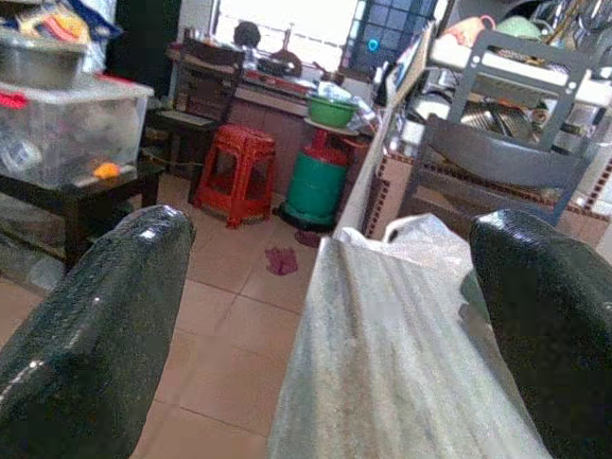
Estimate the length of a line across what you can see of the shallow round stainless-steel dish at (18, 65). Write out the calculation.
Physical span ≈ 10.9 cm
Endpoints: (15, 83), (25, 36)
Span in the image = sqrt((25 - 15)^2 + (83 - 36)^2) = 48 px
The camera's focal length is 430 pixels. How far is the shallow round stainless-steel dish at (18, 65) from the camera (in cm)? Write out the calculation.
Depth = focal length * physical span / span in the image = 430 * 10.9 / 48 = 97.6 cm
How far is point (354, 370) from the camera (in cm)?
27.9
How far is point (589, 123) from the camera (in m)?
1.148
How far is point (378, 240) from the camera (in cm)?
118.4
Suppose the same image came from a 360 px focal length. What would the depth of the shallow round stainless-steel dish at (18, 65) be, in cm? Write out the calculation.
Depth = focal length * physical span / span in the image = 360 * 10.9 / 48 = 81.8 cm
